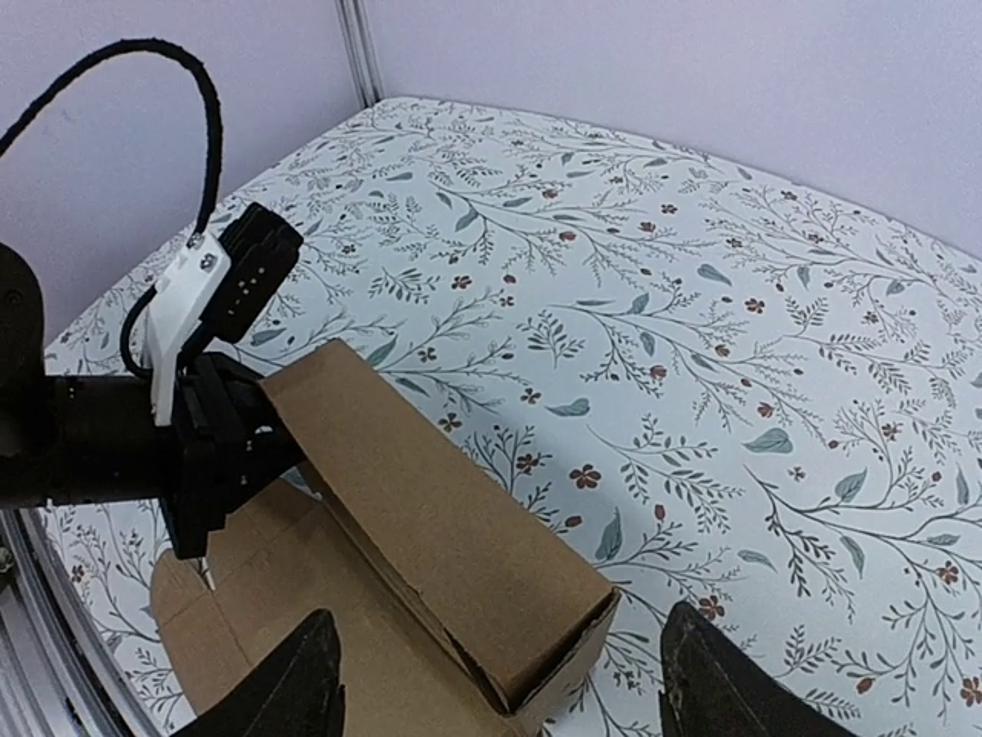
<question>Moving the floral cloth at (708, 361) away from the photo's centre by pulling: which side is the puller on, left or right?</question>
<answer>right</answer>
<question>In a 1x2 grid whose cells are indexed by increasing x, which cell contains the floral cloth at (708, 361), column 1 or column 0?</question>
<answer>column 1</answer>
